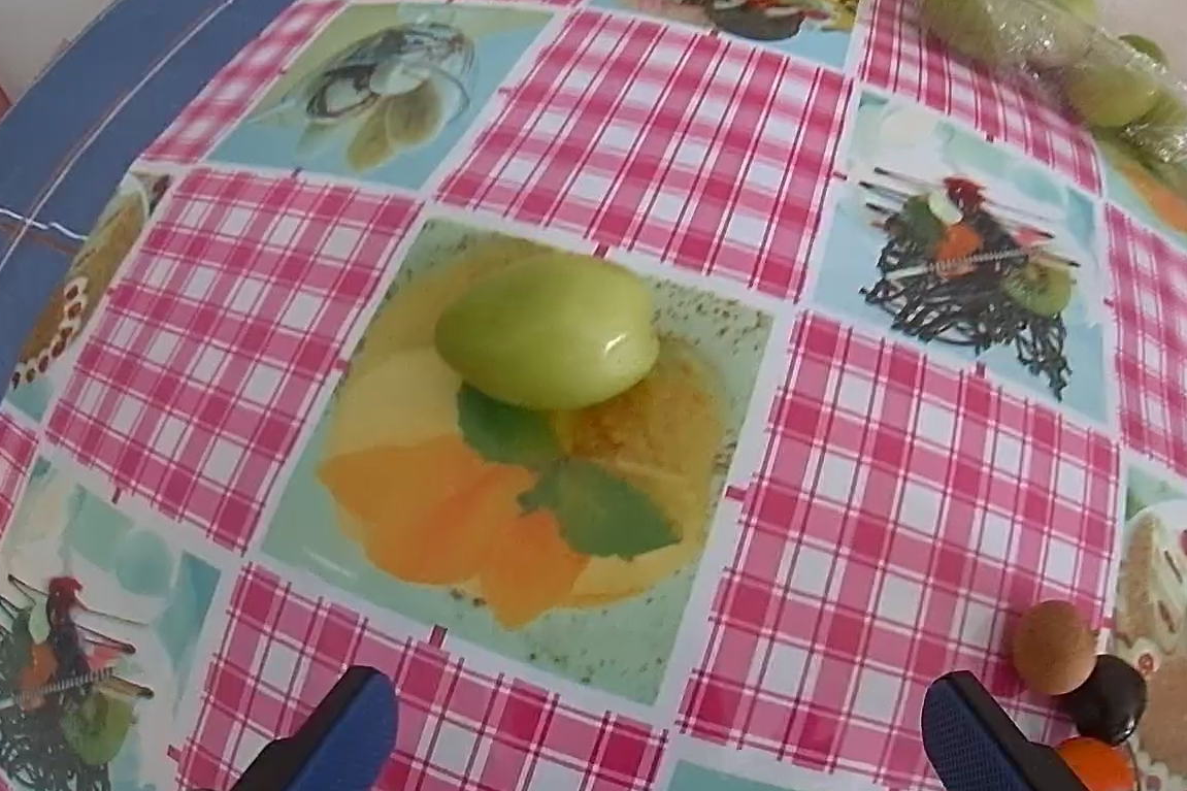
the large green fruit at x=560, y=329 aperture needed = 49 millimeters
